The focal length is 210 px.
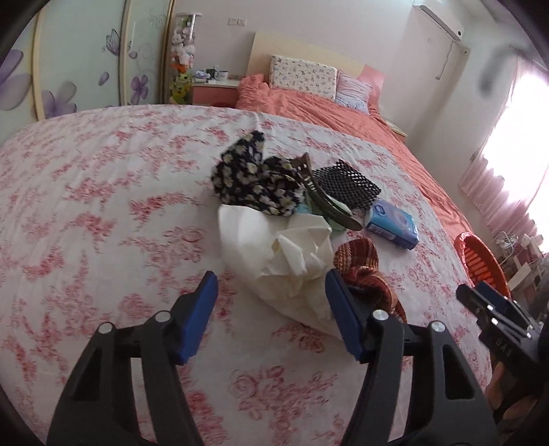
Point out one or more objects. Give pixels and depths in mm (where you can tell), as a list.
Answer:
- black floral scrunchie (254, 182): 164 mm
- table (86, 223)
- red striped scrunchie (364, 271): 111 mm
- blue tissue pack (391, 223): 216 mm

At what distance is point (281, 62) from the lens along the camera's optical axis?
4.984ft

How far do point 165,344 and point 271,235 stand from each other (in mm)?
109

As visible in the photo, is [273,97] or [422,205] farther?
[273,97]

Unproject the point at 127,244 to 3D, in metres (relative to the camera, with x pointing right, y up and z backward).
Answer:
(-0.123, -0.017, -0.147)

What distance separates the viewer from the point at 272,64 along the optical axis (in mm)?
1524

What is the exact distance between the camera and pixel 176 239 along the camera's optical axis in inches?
6.43

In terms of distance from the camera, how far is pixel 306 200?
19.8 centimetres

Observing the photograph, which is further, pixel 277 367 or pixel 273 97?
pixel 273 97

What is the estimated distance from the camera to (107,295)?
0.375ft

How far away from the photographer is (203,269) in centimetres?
15.3

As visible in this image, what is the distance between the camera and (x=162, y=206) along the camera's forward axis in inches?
7.17

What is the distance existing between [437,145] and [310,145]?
3.026m

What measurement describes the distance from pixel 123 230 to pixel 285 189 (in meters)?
0.148

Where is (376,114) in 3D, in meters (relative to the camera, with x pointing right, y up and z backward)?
(1.134, 1.216, -1.897)

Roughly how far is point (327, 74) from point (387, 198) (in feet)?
6.514

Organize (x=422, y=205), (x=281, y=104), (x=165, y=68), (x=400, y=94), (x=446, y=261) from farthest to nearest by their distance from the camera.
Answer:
(x=400, y=94)
(x=165, y=68)
(x=281, y=104)
(x=422, y=205)
(x=446, y=261)

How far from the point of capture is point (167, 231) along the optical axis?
166 millimetres
